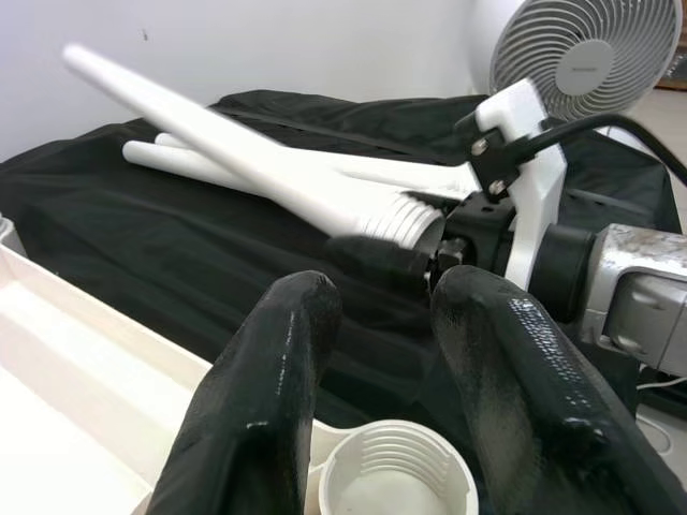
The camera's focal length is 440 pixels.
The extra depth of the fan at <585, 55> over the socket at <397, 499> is 332 millimetres.
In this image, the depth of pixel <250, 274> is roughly 316 millimetres.
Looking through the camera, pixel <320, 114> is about 568 millimetres away.
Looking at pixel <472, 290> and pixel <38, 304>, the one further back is pixel <38, 304>.
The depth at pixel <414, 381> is 243 millimetres.
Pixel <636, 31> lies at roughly 497 millimetres from the camera.
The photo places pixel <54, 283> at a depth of 276 millimetres.
